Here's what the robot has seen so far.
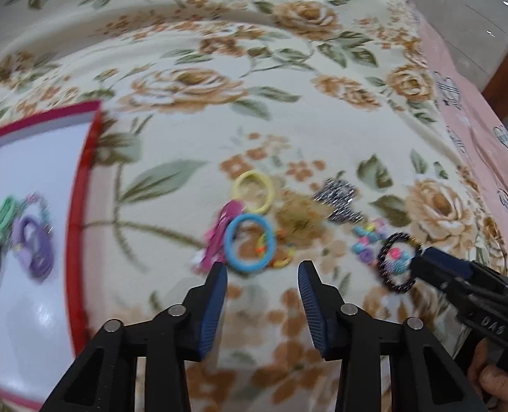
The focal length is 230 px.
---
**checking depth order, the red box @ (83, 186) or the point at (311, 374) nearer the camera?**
the point at (311, 374)

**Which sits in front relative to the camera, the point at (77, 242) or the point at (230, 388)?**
the point at (230, 388)

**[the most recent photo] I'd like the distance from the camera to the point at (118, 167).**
7.0 inches

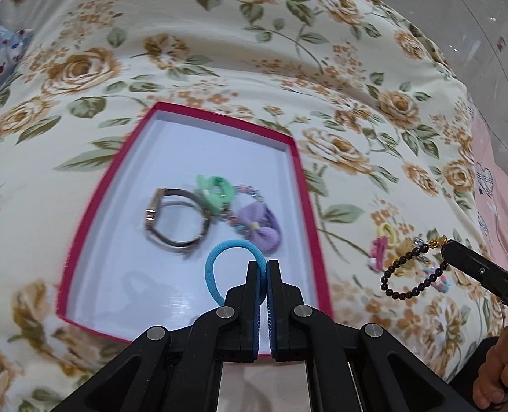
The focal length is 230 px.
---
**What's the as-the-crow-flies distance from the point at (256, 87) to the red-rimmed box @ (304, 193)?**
11.4 inches

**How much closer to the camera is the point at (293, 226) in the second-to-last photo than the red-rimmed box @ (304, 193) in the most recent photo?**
3.9 inches

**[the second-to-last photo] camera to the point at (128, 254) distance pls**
5.5 inches

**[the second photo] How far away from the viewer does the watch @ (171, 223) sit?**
8.0 inches

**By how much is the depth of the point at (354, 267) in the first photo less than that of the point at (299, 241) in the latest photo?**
3.1 inches

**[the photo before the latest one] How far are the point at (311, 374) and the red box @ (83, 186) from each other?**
8.7 inches

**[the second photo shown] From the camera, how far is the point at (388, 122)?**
22.5 inches

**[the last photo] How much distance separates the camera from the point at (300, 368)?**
5.9 inches

